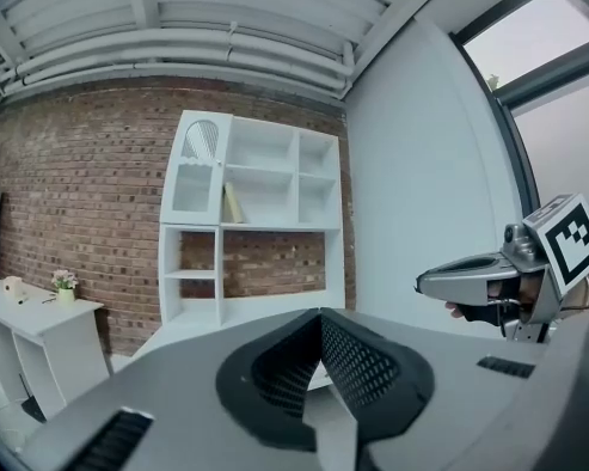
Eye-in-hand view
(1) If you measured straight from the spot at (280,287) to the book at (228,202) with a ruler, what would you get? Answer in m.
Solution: Around 0.684m
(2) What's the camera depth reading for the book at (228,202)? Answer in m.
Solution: Around 0.936m
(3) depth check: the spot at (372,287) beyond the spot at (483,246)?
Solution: Yep
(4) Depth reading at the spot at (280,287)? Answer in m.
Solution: Around 1.277m
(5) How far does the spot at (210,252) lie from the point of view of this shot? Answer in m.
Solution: Around 1.155m
